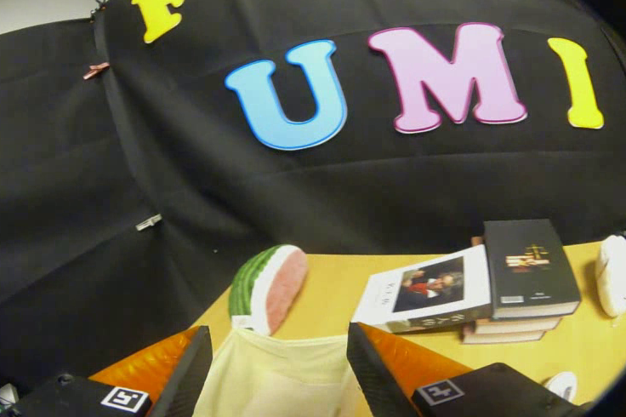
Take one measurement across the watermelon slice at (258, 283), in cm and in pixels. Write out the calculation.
Actual span: about 15.0 cm
Edges: (237, 272), (293, 301)
Apparent span = sqrt((293 - 237)^2 + (301 - 272)^2) = 63 px
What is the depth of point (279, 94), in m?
0.732
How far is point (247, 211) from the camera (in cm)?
97.9
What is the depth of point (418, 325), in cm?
41.2
